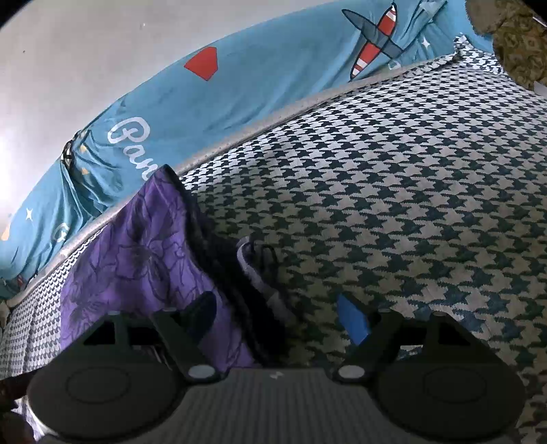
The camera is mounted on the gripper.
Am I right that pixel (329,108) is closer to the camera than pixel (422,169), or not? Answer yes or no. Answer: no
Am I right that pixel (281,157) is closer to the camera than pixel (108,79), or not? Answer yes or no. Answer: yes
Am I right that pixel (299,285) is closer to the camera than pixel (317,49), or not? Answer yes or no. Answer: yes
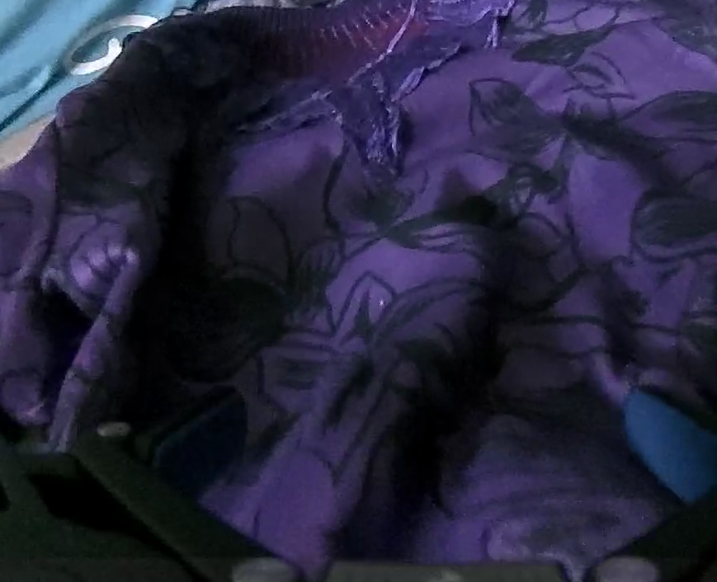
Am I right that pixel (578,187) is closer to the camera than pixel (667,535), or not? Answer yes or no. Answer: no
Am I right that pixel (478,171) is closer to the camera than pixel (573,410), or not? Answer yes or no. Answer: no
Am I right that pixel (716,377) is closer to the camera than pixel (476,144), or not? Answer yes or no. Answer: yes
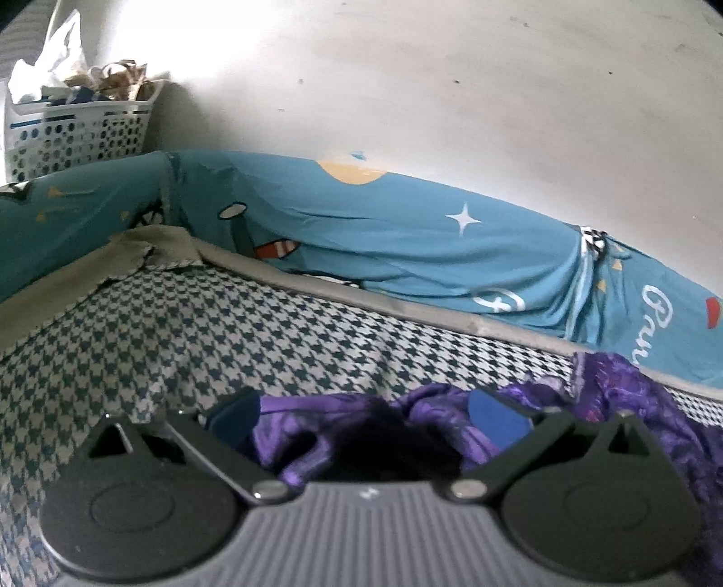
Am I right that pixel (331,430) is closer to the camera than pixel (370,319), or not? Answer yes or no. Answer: yes
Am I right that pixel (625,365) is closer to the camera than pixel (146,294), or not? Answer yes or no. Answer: yes
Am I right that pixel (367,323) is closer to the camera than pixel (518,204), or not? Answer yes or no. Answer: yes
